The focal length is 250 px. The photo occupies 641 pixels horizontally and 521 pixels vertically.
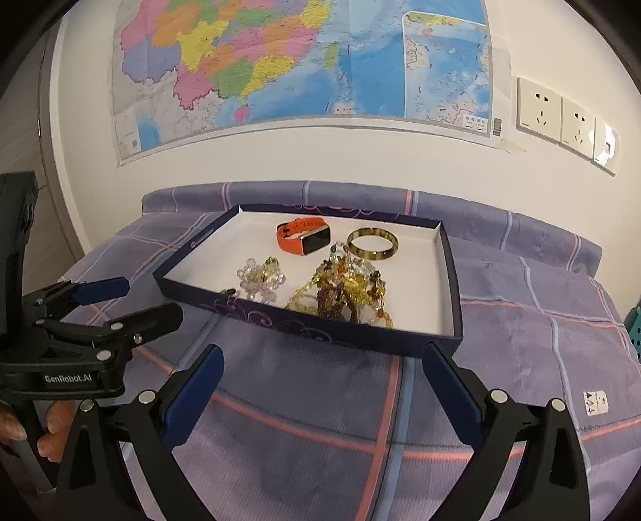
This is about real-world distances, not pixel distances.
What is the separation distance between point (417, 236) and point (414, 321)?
0.458 feet

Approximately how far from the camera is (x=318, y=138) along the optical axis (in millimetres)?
345

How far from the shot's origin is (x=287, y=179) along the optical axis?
401 mm

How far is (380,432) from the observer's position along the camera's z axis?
0.420 feet

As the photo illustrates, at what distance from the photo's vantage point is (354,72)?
26.2 cm

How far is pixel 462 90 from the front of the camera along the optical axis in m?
0.23

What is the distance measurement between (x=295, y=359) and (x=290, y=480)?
0.09 metres

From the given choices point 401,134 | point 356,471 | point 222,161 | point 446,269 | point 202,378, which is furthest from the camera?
point 222,161

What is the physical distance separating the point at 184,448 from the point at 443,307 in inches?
9.31

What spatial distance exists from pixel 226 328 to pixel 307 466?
0.14 meters

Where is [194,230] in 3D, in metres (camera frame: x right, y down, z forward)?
(-0.209, -0.077, 0.359)

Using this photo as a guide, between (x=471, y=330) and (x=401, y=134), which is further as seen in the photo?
(x=401, y=134)

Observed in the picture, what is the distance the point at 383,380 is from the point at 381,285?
88mm

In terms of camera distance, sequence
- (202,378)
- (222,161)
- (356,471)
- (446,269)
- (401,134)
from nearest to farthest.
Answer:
(202,378) → (356,471) → (446,269) → (401,134) → (222,161)

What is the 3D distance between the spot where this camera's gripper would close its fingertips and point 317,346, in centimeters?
5.9

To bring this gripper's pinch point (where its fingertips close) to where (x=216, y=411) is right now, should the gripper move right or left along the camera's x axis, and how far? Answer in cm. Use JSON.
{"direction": "left", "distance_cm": 7.4}

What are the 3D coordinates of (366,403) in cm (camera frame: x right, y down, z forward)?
(3.0, 8.3, 14.6)

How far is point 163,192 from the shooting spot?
1.583 ft

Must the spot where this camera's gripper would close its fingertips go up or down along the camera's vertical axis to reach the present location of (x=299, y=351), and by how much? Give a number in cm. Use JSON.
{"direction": "down", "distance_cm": 2.0}

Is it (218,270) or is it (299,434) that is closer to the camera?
(299,434)

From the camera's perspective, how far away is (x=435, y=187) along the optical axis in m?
0.33

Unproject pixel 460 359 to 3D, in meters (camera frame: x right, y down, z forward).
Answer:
(0.108, 0.064, 0.163)

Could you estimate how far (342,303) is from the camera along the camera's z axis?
19.9 cm

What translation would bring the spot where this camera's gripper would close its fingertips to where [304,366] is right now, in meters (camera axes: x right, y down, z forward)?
(-0.014, 0.029, 0.042)

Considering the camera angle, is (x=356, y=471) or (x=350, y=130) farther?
(x=350, y=130)

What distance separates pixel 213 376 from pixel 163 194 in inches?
22.41

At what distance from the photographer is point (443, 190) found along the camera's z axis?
32.7cm
